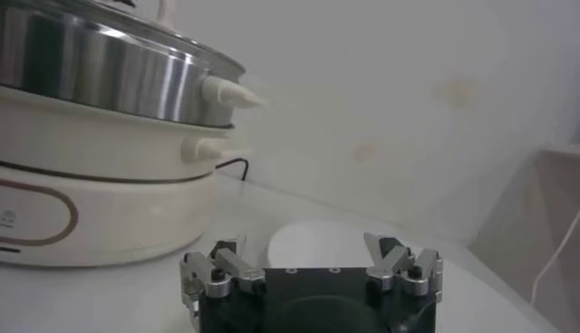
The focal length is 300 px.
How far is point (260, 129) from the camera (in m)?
0.68
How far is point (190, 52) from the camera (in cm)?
26.8
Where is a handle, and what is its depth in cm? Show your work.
Position in the image: (222, 91)
Endpoints: (230, 106), (237, 83)
Size in pixels = sqrt((237 - 230)^2 + (106 - 83)^2) = 24 px
Real size ≈ 2.3 cm
Distance = focal length * real size / size in pixels = 300 * 2.3 / 24 = 28.8 cm
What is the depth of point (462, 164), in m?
0.65
